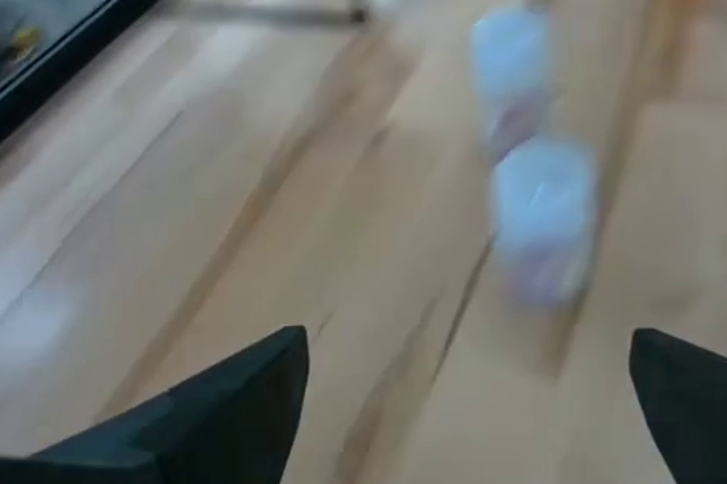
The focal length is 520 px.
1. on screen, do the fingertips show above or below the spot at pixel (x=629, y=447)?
Above.
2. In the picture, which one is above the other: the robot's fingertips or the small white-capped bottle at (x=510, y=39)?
The small white-capped bottle at (x=510, y=39).
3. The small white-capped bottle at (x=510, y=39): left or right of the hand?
Right.
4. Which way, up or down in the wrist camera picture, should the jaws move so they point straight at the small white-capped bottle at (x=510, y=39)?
Up.
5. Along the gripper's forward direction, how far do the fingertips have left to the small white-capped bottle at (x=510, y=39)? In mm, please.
~134 millimeters.
